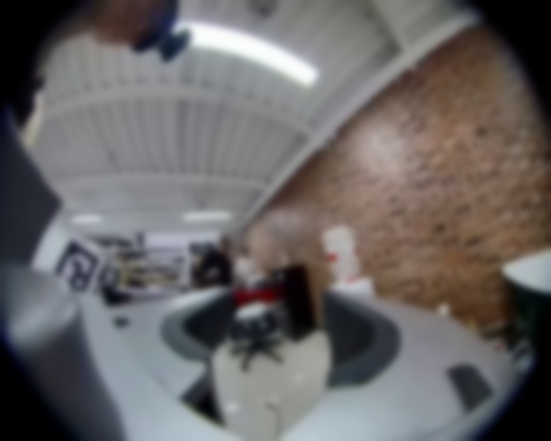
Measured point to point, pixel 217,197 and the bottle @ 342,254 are 3.2 m apart.
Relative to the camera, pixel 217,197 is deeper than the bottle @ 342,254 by 2.3 m.
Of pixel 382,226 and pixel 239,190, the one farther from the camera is pixel 239,190.
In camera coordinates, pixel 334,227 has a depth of 1.5 m.
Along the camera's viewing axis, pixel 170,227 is 3.2 m out.
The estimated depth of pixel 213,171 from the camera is 2.2 m.
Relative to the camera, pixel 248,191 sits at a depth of 3.2 m.
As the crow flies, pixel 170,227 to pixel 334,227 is 4.2 m.
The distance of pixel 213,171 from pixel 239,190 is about 0.9 m.
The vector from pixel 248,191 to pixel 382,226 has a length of 2.9 m.
